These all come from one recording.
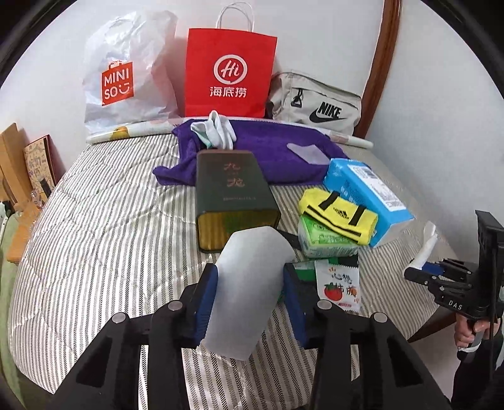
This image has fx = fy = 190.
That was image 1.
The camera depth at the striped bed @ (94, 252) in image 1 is 7 inches.
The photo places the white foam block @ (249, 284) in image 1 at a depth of 4 inches.
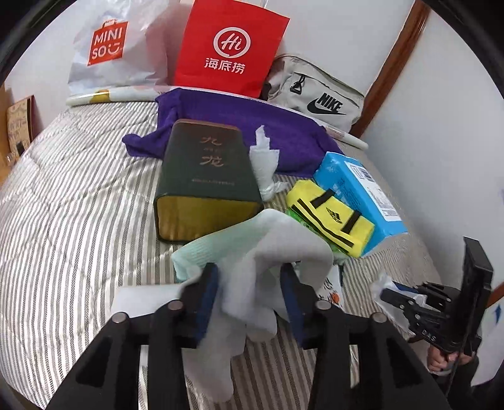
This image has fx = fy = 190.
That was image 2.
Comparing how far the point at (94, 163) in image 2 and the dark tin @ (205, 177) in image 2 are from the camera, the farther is the point at (94, 163) in image 2.
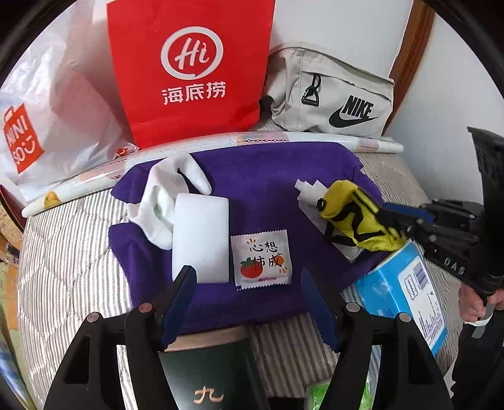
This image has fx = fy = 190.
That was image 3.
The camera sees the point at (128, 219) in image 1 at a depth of 9 inches.
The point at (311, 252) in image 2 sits 5 inches from the camera.
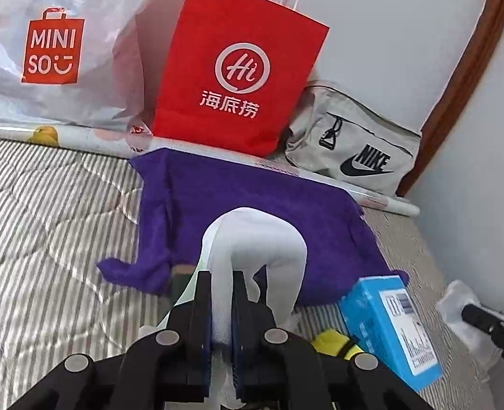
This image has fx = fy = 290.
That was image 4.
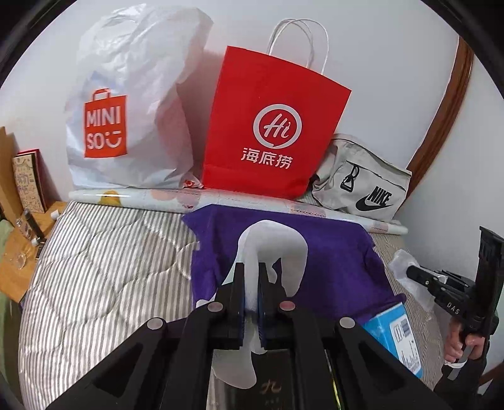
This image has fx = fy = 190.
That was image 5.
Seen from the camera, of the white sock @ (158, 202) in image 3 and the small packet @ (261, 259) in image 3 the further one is the small packet.
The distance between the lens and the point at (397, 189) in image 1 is 17 inches.
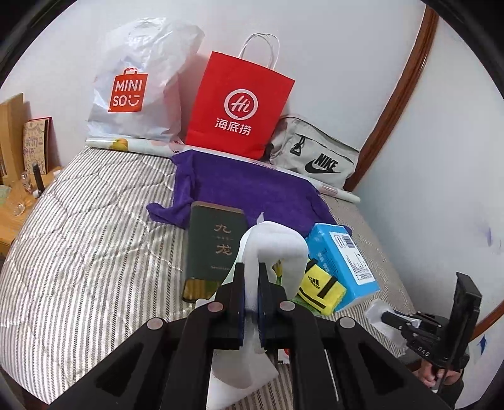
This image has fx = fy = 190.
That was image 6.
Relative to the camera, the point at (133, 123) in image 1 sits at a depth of 14 inches.
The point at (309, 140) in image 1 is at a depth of 18 inches.
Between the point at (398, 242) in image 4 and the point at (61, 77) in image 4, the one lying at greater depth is the point at (398, 242) in image 4.
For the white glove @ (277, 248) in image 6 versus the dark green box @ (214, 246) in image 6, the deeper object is the dark green box.
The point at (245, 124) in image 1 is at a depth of 17 inches.
